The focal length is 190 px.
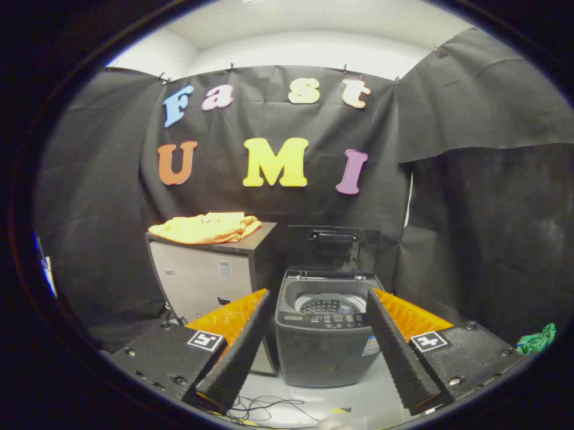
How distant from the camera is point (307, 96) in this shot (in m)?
0.965

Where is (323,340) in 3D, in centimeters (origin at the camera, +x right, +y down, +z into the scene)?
(9.2, 45.7, 47.5)

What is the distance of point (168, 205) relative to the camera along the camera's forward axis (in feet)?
3.663

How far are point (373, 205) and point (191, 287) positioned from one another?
104.7 centimetres

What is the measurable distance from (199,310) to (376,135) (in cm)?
135.5

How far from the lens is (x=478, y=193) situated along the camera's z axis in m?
0.435

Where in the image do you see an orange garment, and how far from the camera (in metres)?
[205,229], 0.569 metres

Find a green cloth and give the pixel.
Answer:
(537, 340)

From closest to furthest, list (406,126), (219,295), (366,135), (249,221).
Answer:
(219,295) < (249,221) < (406,126) < (366,135)

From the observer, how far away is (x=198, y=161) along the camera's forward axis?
3.497 ft

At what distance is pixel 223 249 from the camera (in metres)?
0.492

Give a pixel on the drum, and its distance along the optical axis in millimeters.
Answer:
(330, 304), 751 millimeters

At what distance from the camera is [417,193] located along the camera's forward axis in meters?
0.876

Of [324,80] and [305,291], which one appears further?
[324,80]

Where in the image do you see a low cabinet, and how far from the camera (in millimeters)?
(207, 275), 527 millimeters

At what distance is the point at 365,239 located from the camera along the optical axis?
71.0 centimetres

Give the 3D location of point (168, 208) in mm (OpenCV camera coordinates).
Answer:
(-808, -54, 1119)

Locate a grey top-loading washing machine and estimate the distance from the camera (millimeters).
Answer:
(323,343), 479 millimeters

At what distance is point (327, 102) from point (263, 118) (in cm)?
40.4

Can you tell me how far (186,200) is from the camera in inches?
43.63

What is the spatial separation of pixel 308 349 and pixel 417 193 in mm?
1017

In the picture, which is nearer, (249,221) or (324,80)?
(249,221)
